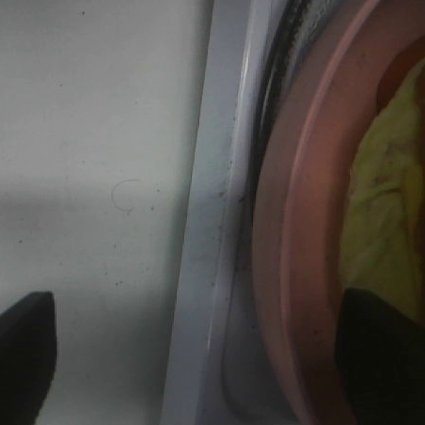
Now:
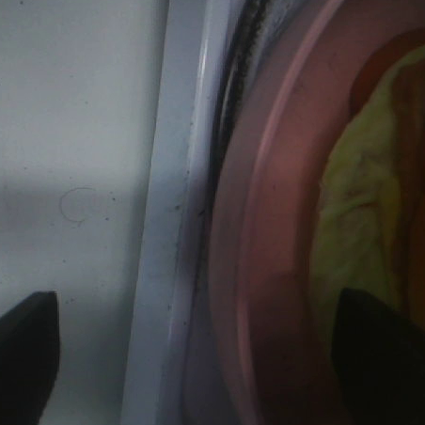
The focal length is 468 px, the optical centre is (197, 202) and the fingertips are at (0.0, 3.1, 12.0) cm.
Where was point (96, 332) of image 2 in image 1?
[141, 313]
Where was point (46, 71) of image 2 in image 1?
[103, 74]
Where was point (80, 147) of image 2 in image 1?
[130, 142]
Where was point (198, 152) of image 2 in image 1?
[241, 145]
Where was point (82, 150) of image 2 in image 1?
[132, 145]
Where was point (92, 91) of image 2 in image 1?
[143, 91]
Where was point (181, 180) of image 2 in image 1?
[225, 169]
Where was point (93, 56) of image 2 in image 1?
[144, 59]
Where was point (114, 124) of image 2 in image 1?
[161, 121]
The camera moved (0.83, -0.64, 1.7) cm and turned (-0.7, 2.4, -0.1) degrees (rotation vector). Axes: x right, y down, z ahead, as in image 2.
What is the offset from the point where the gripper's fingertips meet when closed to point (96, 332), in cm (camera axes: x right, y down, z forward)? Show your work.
Match in image 1: (141, 313)
Lens distortion: small
Corrected for the turn = (141, 313) rotated by (0.7, -2.4, 0.1) degrees = (121, 307)
Disparity in x = 121 - 96 = 25 px
Pixels from centre = 121 - 197 = -76 px
Depth = (focal length * move right - pixels from centre * move ahead) / disparity = (468 * 0.83 - (-76) * 1.7) / 25 = (388.44 - (-129.2)) / 25 = 517.64 / 25 = 20.7 cm
Right of the camera = (x - centre x) * depth / focal length = (96 - 197) * 20.7 / 468 = -4.5 cm
Down from the camera = (y - centre y) * depth / focal length = (332 - 202) * 20.7 / 468 = 5.8 cm
Offset = (right, down, depth) - fingertips = (-4.5, 5.8, 20.7) - (0.0, 3.1, 12.0) = (-4.5, 2.7, 8.7) cm
Between the fingers? no
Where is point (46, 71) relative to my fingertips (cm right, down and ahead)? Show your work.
Match in image 1: (103, 74)
Lens distortion: small
Corrected for the turn = (103, 74) rotated by (0.7, -2.4, 0.1) degrees = (82, 66)
Disparity in x = 82 - 46 = 36 px
Pixels from centre = 82 - 197 = -115 px
Depth = (focal length * move right - pixels from centre * move ahead) / disparity = (468 * 0.83 - (-115) * 1.7) / 36 = (388.44 - (-195.5)) / 36 = 583.94 / 36 = 16.2 cm
Right of the camera = (x - centre x) * depth / focal length = (46 - 197) * 16.2 / 468 = -5.2 cm
Down from the camera = (y - centre y) * depth / focal length = (71 - 202) * 16.2 / 468 = -4.5 cm
Offset = (right, down, depth) - fingertips = (-5.2, -4.5, 16.2) - (0.0, 3.1, 12.0) = (-5.2, -7.6, 4.2) cm
Between the fingers? no
